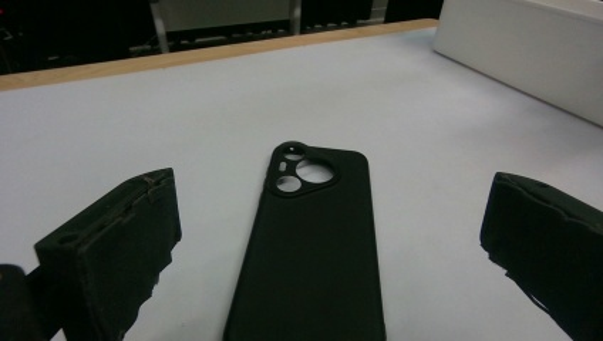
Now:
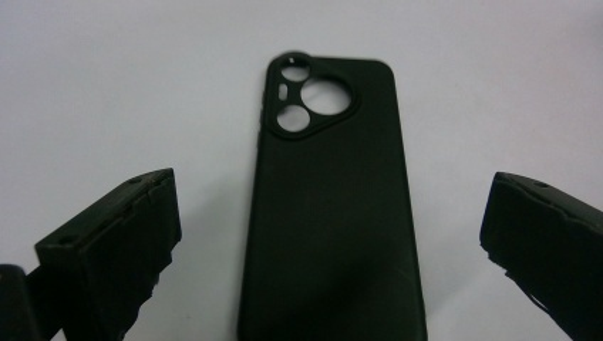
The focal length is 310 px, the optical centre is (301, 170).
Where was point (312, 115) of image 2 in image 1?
[303, 183]
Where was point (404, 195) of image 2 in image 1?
[372, 242]
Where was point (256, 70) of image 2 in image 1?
[263, 156]
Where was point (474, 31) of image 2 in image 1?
[432, 139]
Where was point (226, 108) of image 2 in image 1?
[238, 176]
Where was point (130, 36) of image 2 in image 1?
[175, 126]
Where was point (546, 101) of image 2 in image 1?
hidden
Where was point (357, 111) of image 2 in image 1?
[338, 182]
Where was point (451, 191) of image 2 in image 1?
[413, 245]
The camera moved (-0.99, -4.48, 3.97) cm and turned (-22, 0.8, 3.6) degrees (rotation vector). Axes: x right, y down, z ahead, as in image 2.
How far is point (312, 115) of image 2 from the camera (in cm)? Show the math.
Match in image 1: (303, 183)
Lens distortion: small
With the camera's turn undone = (303, 183) rotated by (22, -0.8, -3.6) degrees = (296, 60)
Shift in y = 60 - 115 = -55 px
Pixels from centre = 60 - 170 = -110 px
Depth = (focal length × move down - pixels from centre × move ahead) / shift = (310 × (-4.48) - (-110) × 3.97) / (-55) = (-1388.8 - (-436.7)) / (-55) = -952.1 / (-55) = 17.3 cm
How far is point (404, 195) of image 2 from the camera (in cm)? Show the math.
Match in image 1: (372, 242)
Lens distortion: small
With the camera's turn undone = (372, 242) rotated by (22, -0.8, -3.6) degrees = (367, 117)
Shift in y = 117 - 195 = -78 px
Pixels from centre = 117 - 170 = -53 px
Depth = (focal length × move down - pixels from centre × move ahead) / shift = (310 × (-4.48) - (-53) × 3.97) / (-78) = (-1388.8 - (-210.41)) / (-78) = -1178.39 / (-78) = 15.1 cm
